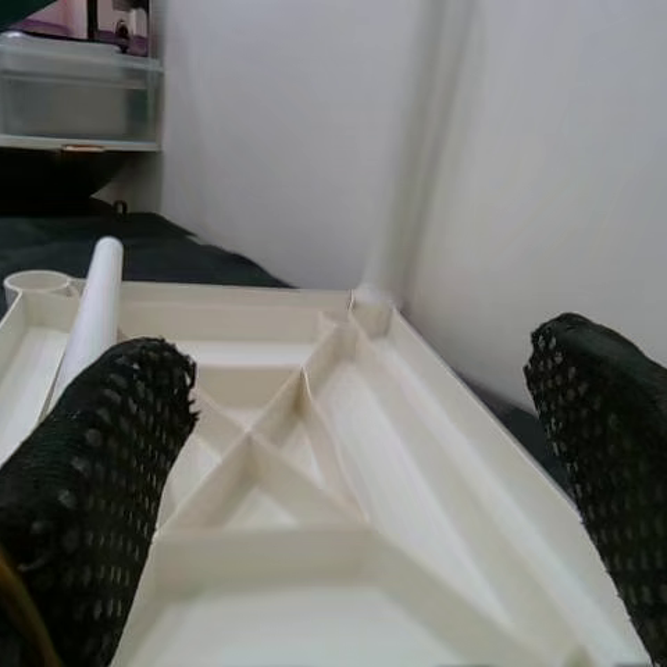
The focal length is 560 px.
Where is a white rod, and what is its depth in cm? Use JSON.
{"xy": [93, 334], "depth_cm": 37.0}
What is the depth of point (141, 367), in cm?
8.5
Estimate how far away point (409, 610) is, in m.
0.252
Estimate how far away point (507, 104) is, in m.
0.478
